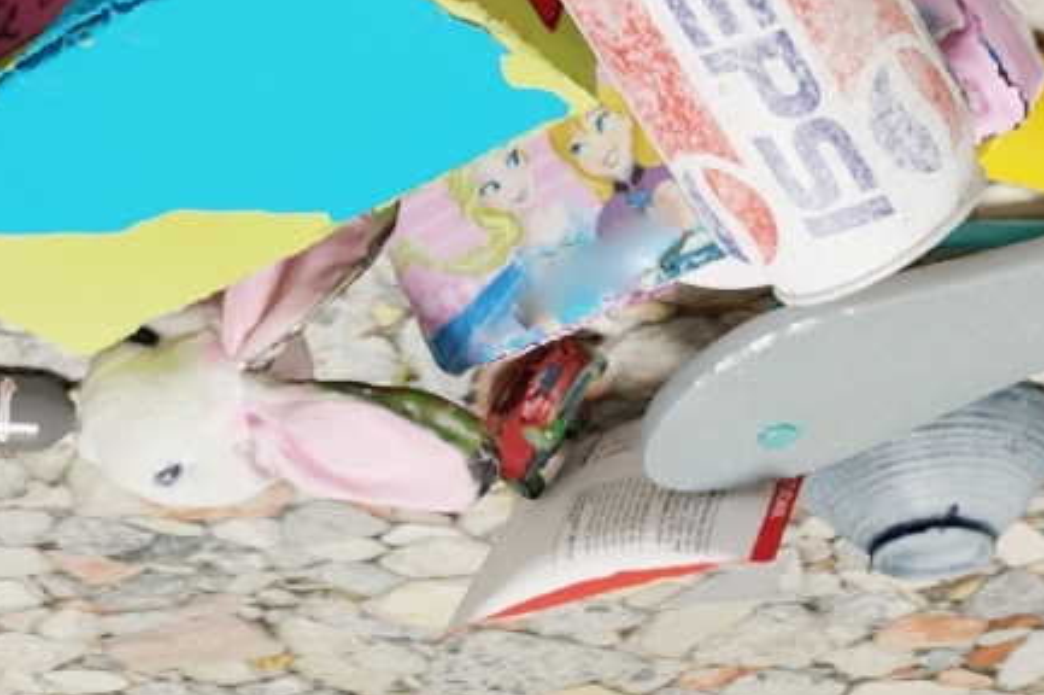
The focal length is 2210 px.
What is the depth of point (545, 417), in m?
0.870
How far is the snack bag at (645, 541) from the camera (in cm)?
89.2
